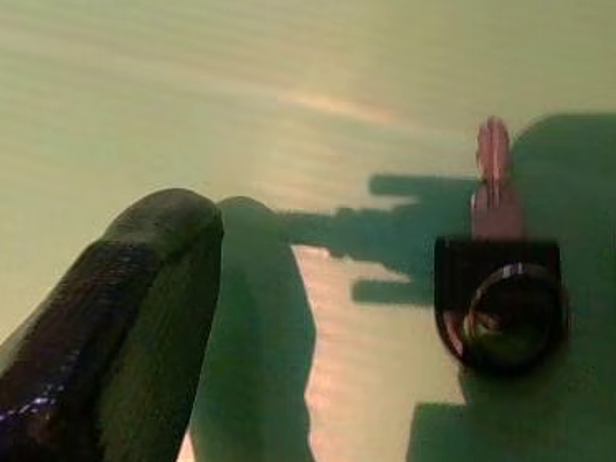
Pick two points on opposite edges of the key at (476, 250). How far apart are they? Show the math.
Actual span ≈ 1.7 cm
Edges: (434, 257), (547, 239)
Apparent span = √((547 − 434)² + (257 − 239)²) = 114 px
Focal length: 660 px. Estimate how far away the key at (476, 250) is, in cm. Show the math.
Depth = focal length × actual span ÷ apparent span = 660 × 1.7 ÷ 114 = 9.8 cm
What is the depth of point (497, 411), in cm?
9.8
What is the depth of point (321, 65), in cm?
12.2
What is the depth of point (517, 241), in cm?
9.8
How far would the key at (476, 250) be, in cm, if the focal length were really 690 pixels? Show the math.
Depth = focal length × actual span ÷ apparent span = 690 × 1.7 ÷ 114 = 10.3 cm
